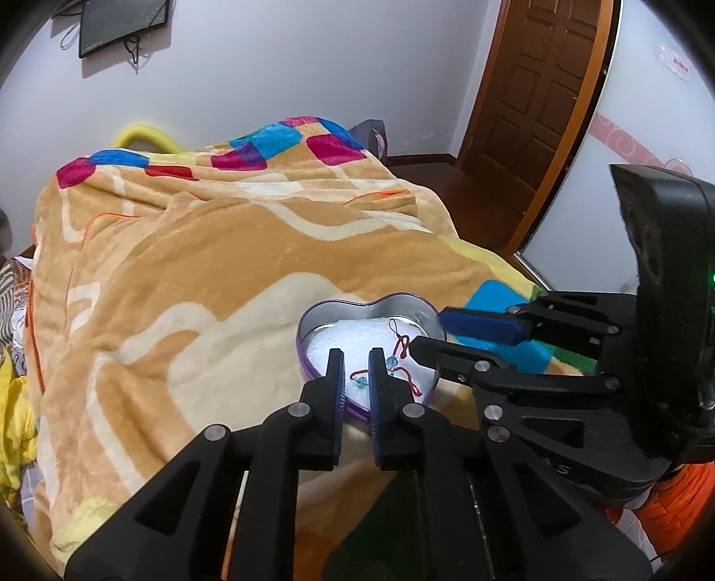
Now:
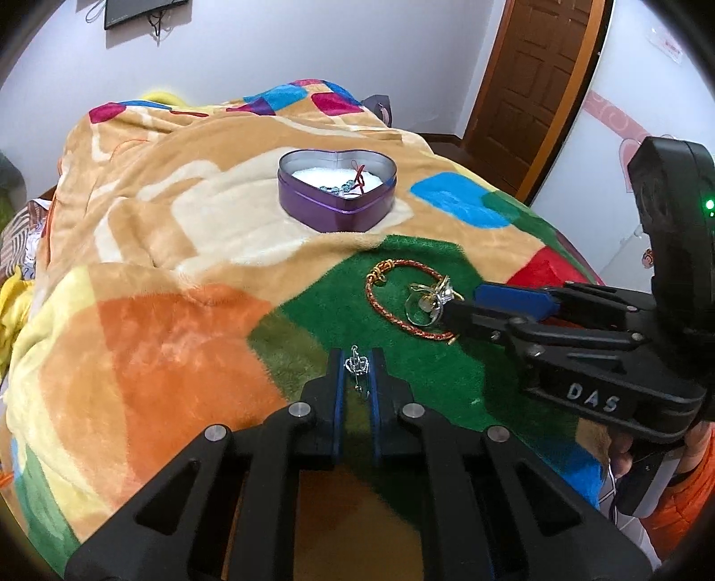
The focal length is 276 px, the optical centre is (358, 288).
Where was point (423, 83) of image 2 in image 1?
[417, 102]
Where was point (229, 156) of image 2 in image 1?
[223, 296]
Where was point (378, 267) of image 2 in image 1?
hidden
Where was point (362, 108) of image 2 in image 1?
[364, 153]
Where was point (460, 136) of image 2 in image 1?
[455, 155]
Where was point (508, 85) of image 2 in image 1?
[504, 100]
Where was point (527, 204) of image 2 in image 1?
[532, 233]
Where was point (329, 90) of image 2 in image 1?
[325, 131]
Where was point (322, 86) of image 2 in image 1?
[318, 126]
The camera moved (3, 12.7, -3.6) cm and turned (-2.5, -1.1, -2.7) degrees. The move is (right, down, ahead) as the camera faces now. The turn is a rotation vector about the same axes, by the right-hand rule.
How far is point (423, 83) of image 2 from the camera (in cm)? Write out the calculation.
Match in image 1: (417, 102)
Lens distortion: too large to triangulate
Estimated depth ≈ 139.2 cm
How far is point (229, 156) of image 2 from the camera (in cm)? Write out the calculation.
Match in image 1: (223, 296)
Lens distortion: too large to triangulate
Estimated depth ≈ 23.5 cm
